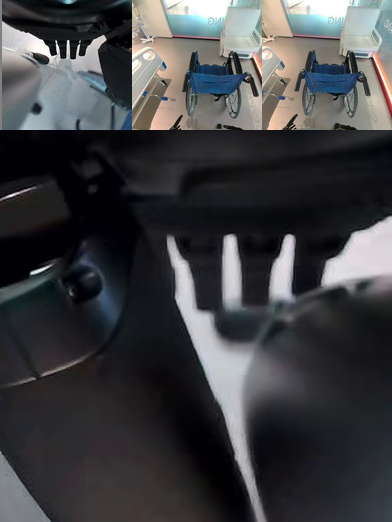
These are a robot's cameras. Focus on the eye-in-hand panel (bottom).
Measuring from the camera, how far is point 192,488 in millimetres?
73

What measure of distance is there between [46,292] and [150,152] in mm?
26

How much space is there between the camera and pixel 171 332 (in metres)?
0.07

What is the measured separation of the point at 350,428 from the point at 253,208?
4.6cm

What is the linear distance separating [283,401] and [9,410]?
5.1 centimetres

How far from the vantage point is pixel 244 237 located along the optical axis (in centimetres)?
11.3

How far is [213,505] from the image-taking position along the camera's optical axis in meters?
0.08

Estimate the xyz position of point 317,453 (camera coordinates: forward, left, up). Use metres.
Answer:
(0.072, -0.023, -0.024)

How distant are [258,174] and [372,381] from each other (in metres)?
0.04

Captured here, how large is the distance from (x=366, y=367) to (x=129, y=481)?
50 millimetres

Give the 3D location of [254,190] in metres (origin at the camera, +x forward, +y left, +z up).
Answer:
(0.073, -0.010, 0.024)

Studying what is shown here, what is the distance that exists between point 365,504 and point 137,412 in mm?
42

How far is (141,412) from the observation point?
0.07 meters

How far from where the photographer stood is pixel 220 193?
7.3 centimetres

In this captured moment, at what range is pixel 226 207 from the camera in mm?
79

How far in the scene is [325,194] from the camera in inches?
2.84

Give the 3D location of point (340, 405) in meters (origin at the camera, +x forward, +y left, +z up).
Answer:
(0.075, -0.028, -0.015)

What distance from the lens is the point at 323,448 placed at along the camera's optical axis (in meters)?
0.07
